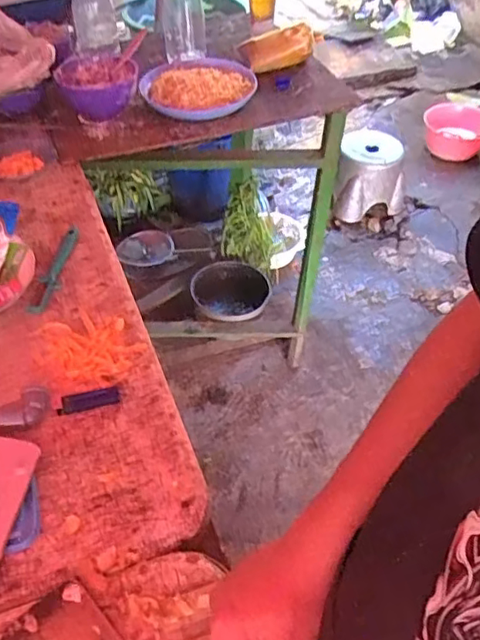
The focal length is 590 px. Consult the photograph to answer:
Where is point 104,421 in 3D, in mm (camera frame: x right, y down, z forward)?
(-156, 117, 657)

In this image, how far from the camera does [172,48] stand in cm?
121.0

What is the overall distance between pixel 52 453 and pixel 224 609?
11.24 inches

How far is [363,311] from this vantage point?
1922mm

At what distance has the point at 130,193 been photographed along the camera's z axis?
2024 mm

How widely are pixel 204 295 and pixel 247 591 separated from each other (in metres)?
1.387

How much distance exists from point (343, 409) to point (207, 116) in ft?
2.980

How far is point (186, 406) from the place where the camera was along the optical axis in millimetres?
1657

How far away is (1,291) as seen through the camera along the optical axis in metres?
0.750

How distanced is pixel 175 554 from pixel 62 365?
27.4 centimetres

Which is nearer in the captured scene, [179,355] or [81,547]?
[81,547]

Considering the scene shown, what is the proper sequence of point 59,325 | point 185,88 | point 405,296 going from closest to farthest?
point 59,325, point 185,88, point 405,296

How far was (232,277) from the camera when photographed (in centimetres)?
183.1

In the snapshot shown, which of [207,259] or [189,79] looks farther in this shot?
[207,259]

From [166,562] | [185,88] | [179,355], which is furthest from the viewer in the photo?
[179,355]

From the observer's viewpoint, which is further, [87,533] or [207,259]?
[207,259]

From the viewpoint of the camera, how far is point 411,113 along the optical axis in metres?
2.626

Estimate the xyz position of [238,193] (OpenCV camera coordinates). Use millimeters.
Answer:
(-9, -363, 1741)

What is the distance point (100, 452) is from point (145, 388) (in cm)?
9.6

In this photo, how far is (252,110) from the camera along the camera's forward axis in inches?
44.55

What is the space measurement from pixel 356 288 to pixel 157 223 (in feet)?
2.515

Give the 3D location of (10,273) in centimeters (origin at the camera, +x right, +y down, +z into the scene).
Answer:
(-31.9, -6.5, 79.5)

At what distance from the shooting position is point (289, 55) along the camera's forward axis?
1.219 meters
